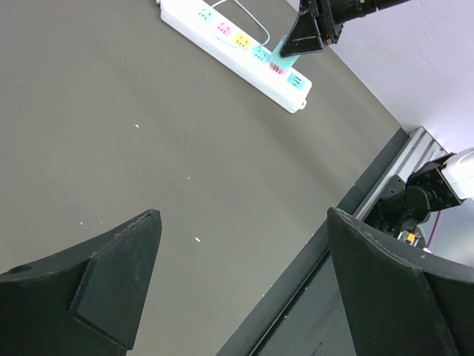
range to the teal plug @ (285,63): 0.52 metres
the teal plug @ (285,63) lateral side: Right
